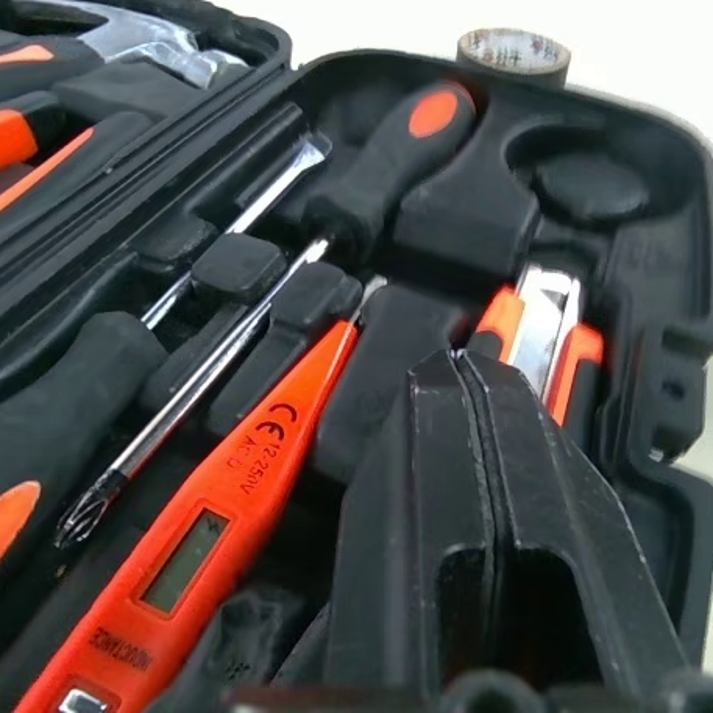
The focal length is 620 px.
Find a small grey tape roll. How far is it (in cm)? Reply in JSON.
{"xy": [512, 50], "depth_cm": 25.3}
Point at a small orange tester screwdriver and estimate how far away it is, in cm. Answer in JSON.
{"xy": [244, 510], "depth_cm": 10.3}
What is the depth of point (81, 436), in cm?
11.2
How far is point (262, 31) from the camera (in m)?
0.217
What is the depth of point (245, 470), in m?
0.108
